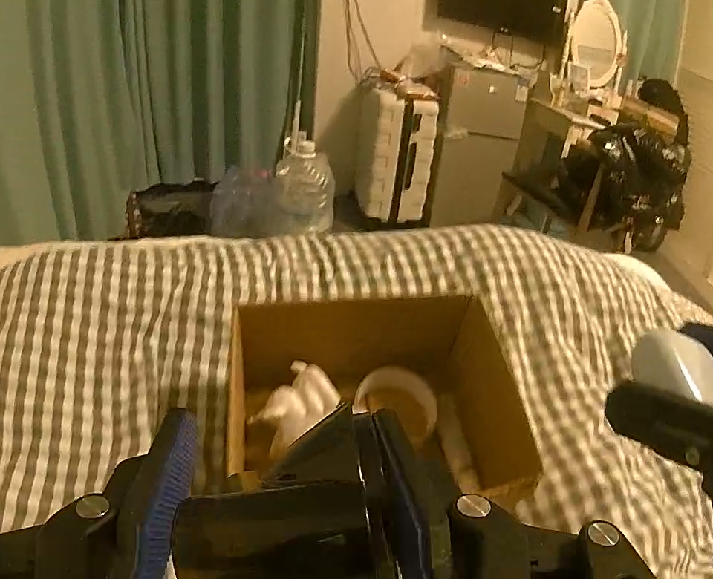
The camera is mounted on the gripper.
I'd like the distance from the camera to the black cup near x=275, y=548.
0.084 m
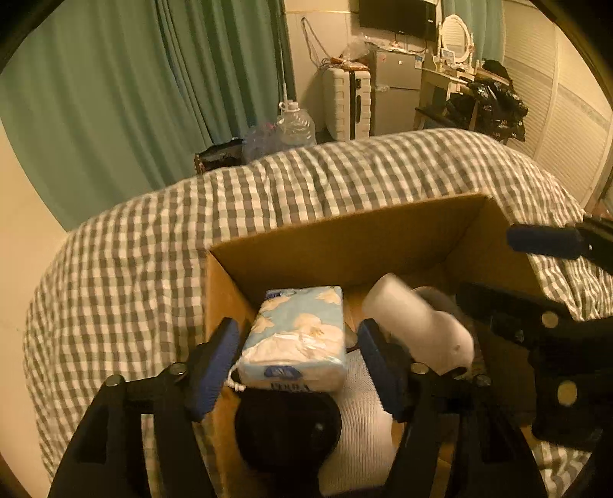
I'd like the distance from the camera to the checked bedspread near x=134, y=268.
0.206 m
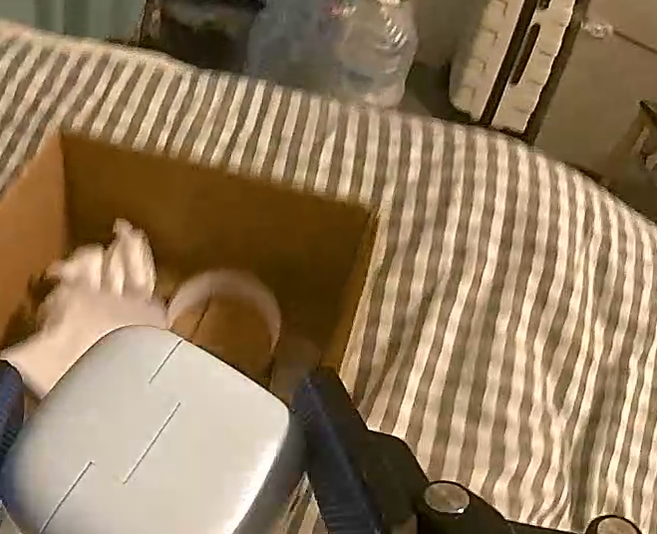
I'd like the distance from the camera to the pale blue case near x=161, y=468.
0.093 m
